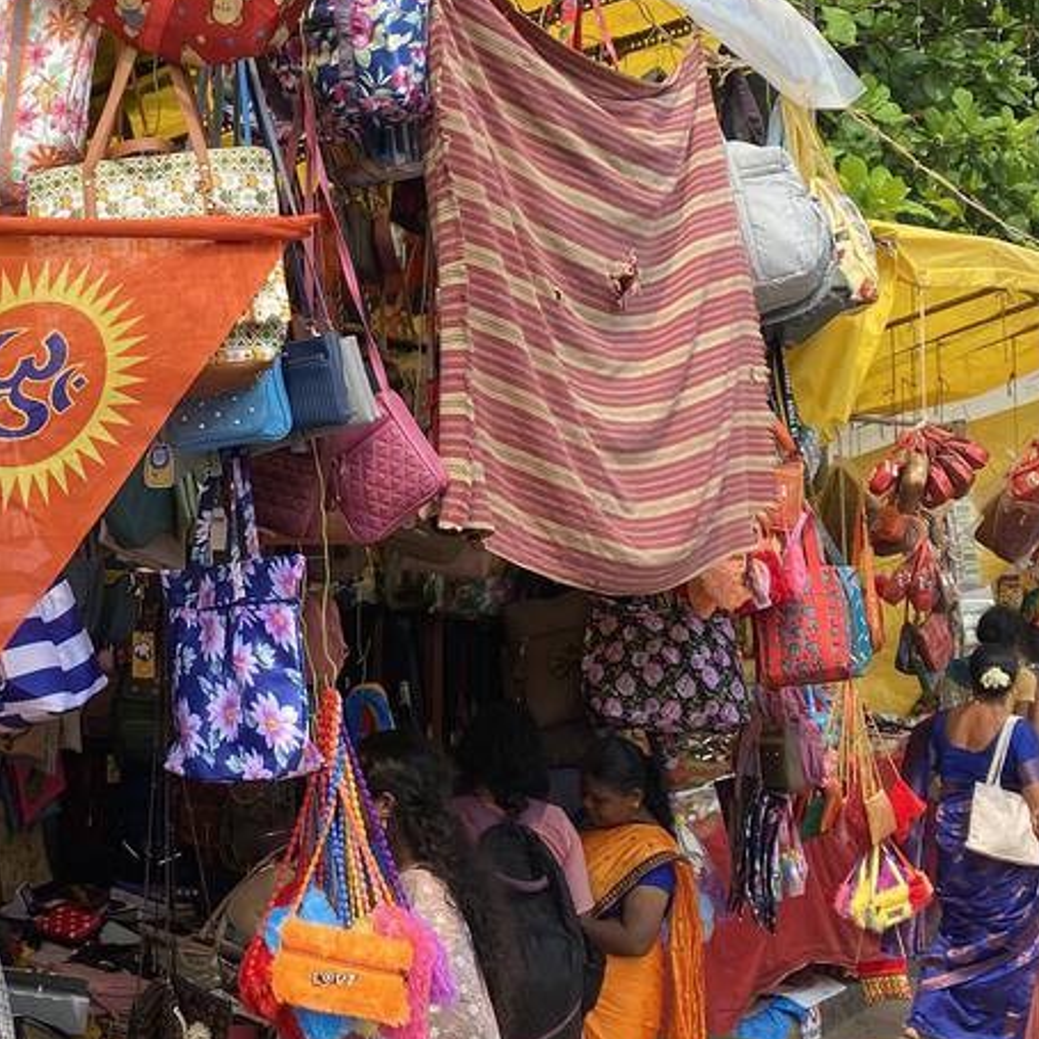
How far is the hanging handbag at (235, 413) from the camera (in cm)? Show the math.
Endpoints: (162, 441), (287, 391)
True size ≈ 23.9 cm
Size in pixels = √((287 - 162)² + (441 - 391)²) = 135 px
Focal length ≈ 1930 px
Distance = focal length × true size / size in pixels = 1930 × 23.9 / 135 = 341.7 cm
